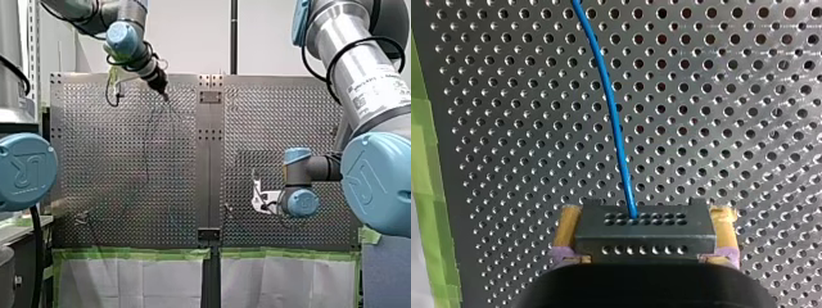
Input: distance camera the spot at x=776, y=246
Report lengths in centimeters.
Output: Approximately 37.1 cm
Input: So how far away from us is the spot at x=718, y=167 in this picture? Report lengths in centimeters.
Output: Approximately 35.6 cm
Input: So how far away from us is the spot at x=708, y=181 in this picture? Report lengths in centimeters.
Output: Approximately 36.3 cm
